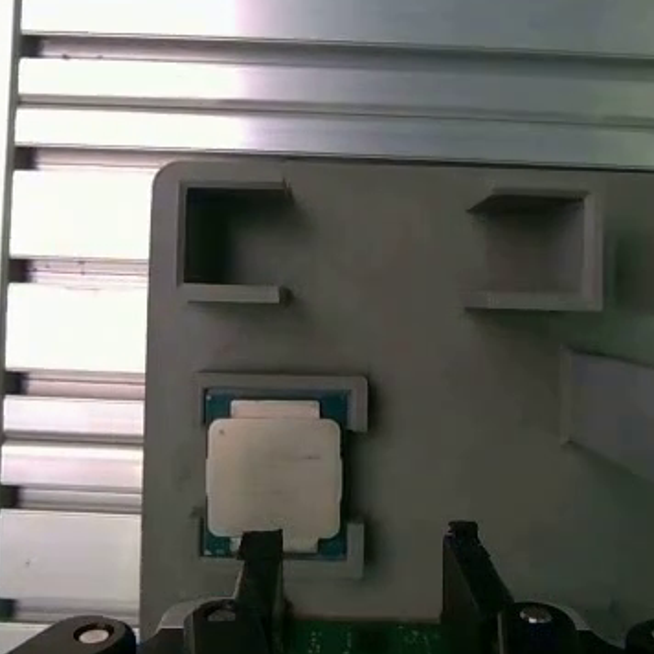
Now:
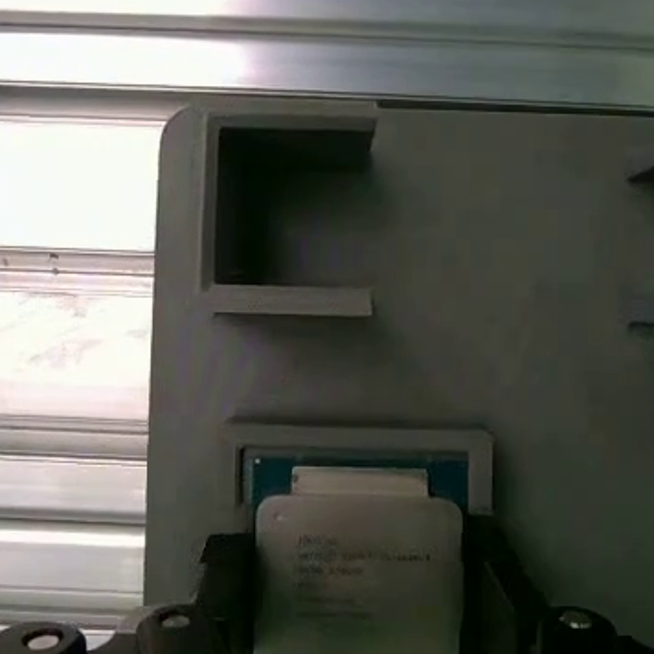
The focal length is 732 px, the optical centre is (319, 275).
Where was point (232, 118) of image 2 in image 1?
[195, 182]
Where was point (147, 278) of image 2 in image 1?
[144, 277]
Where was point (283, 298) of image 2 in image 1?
[226, 291]
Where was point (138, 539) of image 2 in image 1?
[138, 453]
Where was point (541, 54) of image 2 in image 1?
[411, 123]
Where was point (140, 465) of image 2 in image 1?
[140, 403]
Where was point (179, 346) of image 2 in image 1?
[166, 323]
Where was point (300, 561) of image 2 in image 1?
[237, 461]
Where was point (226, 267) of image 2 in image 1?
[193, 272]
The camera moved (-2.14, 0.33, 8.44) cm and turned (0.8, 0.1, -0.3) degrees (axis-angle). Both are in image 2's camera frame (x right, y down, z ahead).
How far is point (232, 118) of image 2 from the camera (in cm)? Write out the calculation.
Same point in image 1: (195, 182)
Lens distortion: small
Without the rotation = (195, 182) rotated by (-0.8, -0.1, 0.3) degrees = (194, 192)
Disparity in y = 192 - 118 = 74 px
Pixels from centre = 192 - 275 = -83 px
Depth = (focal length · move down - pixels from centre · move ahead) / disparity = (732 · 0.33 - (-83) · 8.44) / 74 = (241.56 - (-700.52)) / 74 = 942.08 / 74 = 12.7 cm
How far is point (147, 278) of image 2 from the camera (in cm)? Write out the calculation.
Same point in image 1: (144, 277)
Lens distortion: small
Without the rotation = (144, 277) rotated by (-0.8, -0.1, 0.3) degrees = (143, 286)
Disparity in y = 286 - 278 = 8 px, too small to triangulate
Estimated depth ≈ 17.6 cm
